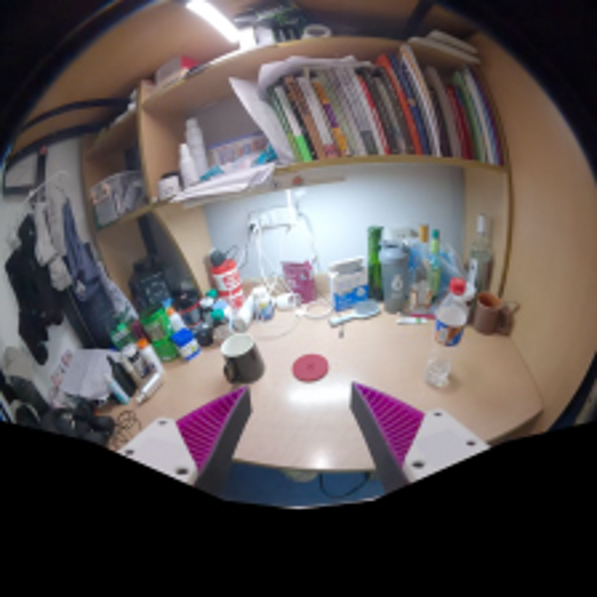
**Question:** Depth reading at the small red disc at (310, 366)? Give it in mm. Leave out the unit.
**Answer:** 580

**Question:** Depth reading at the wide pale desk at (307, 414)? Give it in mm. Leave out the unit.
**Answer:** 458

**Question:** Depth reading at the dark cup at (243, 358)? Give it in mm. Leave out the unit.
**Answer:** 528

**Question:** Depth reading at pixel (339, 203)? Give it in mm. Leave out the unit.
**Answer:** 860

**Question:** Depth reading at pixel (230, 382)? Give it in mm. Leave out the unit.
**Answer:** 533

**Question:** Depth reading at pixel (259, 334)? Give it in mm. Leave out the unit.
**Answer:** 745

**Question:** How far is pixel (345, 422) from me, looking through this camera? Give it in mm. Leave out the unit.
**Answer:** 424

